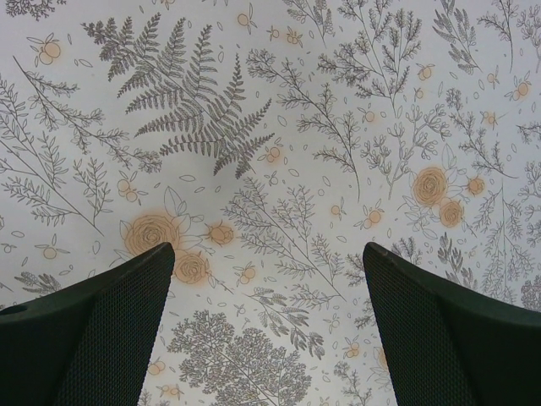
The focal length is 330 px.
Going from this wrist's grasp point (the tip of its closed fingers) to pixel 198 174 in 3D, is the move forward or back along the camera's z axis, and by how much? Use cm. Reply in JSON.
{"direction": "forward", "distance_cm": 12.3}

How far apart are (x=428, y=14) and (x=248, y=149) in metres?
0.203

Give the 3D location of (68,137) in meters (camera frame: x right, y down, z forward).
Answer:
(-0.150, -0.051, 0.244)

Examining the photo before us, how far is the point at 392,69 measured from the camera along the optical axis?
0.295 m

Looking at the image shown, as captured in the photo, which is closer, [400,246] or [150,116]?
[150,116]

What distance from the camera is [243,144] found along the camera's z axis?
276mm

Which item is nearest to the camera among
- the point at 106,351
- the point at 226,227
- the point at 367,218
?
the point at 106,351

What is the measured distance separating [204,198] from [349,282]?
0.163 m

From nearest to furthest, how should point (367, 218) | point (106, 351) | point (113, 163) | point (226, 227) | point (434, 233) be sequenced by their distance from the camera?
point (106, 351) < point (113, 163) < point (226, 227) < point (367, 218) < point (434, 233)

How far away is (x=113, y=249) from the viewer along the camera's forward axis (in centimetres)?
26.7

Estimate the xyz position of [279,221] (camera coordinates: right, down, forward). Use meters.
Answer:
(0.008, 0.013, 0.296)

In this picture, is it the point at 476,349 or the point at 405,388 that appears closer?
the point at 476,349

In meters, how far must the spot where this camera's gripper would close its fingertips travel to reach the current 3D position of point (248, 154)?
0.145

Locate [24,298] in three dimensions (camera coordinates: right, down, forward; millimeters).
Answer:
(-193, 72, 257)

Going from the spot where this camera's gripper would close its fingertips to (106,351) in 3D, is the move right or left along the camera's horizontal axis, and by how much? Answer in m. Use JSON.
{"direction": "left", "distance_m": 0.043}

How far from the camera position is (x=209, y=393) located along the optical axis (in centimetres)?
31.2

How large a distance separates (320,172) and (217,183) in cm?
9.2

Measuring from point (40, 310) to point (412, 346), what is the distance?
0.323 feet

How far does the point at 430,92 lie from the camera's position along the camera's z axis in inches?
12.14

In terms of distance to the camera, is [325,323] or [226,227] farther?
[325,323]

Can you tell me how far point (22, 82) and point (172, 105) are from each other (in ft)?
0.334

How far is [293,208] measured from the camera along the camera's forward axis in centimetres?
29.7

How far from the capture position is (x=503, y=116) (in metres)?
0.333

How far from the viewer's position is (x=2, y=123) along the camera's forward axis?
0.763 feet

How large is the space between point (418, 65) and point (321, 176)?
0.136m

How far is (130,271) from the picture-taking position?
0.106m

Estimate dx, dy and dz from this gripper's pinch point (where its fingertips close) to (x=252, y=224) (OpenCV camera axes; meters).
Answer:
(-0.015, -0.004, 0.142)
